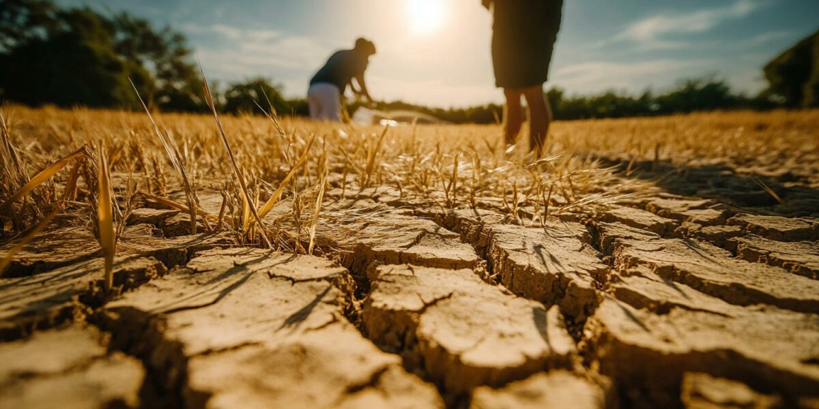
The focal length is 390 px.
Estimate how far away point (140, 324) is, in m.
0.363
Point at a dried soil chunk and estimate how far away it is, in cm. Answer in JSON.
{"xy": [462, 327], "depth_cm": 37.2}
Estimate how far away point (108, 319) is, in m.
0.365
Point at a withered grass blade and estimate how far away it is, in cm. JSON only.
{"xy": [232, 156], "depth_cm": 43.6}
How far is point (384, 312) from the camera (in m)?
0.390
